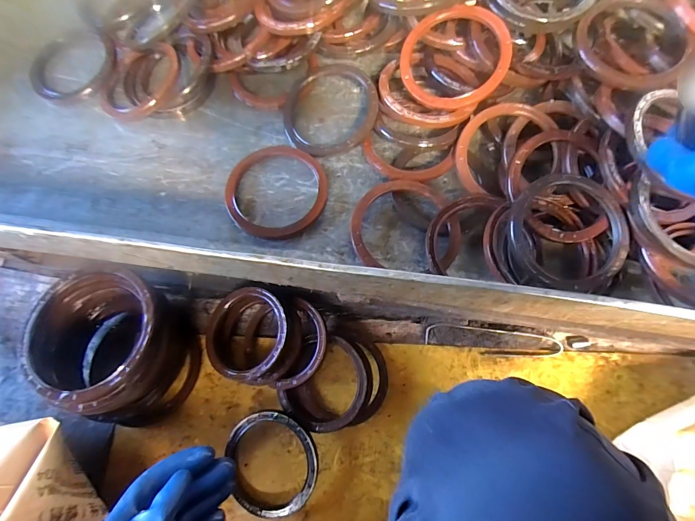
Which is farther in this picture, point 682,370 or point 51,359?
point 682,370

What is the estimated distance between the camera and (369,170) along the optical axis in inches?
21.36

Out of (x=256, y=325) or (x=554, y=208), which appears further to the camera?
(x=256, y=325)

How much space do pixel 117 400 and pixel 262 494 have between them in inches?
10.01

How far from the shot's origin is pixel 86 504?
428 mm

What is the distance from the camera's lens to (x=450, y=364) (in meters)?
0.577

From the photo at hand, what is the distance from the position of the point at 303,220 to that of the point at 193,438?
1.273 feet

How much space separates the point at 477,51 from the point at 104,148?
23.69 inches

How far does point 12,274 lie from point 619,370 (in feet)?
3.522

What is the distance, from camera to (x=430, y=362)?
22.63 inches

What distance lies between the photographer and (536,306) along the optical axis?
0.431m

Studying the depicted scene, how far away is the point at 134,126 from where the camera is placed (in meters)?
0.555

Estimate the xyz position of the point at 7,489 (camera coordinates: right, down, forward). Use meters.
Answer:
(-0.402, 0.270, 0.390)

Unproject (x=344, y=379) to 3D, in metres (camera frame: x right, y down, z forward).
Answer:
(-0.006, 0.196, 0.566)

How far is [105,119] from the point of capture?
0.552 m

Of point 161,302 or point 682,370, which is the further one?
point 682,370

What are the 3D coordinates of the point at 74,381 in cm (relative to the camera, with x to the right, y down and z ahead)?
(-43.3, 19.2, 52.6)

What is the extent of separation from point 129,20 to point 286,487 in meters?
0.856

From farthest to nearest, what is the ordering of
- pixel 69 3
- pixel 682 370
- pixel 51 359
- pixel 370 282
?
pixel 69 3 → pixel 682 370 → pixel 51 359 → pixel 370 282

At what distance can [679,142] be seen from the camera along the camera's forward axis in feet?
1.176

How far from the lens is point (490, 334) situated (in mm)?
586

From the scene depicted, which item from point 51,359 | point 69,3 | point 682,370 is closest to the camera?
point 51,359

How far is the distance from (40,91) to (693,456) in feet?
3.643
